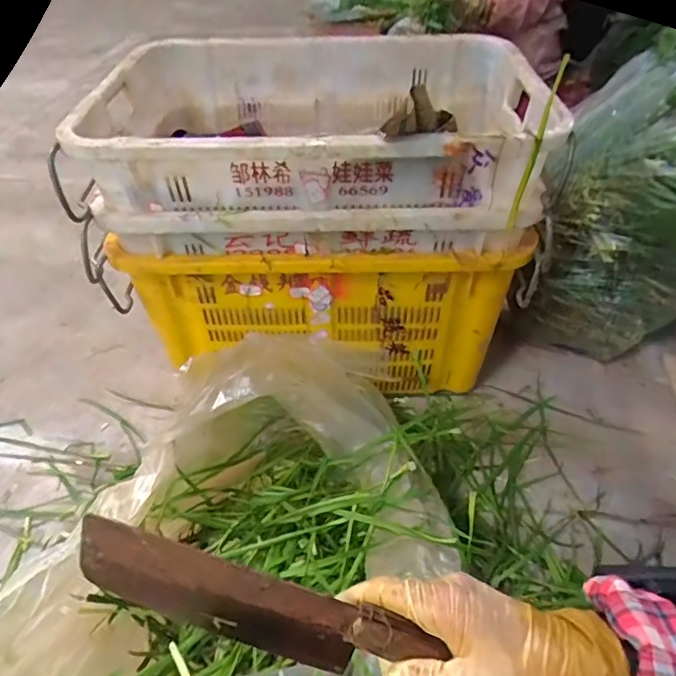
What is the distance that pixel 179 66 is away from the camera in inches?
42.42

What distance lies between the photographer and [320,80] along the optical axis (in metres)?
1.12

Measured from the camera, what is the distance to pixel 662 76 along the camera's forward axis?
0.93 metres

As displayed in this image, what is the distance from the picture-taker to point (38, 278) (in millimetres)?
1408

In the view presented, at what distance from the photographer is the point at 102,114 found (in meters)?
0.81

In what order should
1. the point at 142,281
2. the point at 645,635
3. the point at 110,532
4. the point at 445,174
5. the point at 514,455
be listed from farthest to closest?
the point at 514,455, the point at 142,281, the point at 445,174, the point at 110,532, the point at 645,635

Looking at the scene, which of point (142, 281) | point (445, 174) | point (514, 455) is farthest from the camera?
point (514, 455)

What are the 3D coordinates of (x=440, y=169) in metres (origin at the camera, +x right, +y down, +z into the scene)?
(0.140, -0.230, 0.710)

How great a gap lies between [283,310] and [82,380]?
56.5 cm

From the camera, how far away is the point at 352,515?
69.2 centimetres

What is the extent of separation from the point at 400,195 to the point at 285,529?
50.3 cm

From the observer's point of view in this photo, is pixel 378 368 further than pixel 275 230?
Yes

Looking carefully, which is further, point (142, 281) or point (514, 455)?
point (514, 455)

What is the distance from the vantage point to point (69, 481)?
94.1 cm

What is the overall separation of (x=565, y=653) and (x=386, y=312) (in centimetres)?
65.1

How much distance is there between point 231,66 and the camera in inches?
42.48

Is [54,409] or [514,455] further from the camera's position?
[54,409]

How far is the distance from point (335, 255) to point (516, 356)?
1.798ft

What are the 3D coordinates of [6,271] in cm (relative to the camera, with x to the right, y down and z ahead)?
(-92.8, -18.5, 145.9)

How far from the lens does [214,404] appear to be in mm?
685

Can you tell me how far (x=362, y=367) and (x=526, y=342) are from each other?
0.41 metres

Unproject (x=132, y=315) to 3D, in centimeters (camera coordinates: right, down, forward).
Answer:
(-49.0, -5.4, 124.3)

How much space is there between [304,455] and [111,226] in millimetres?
479
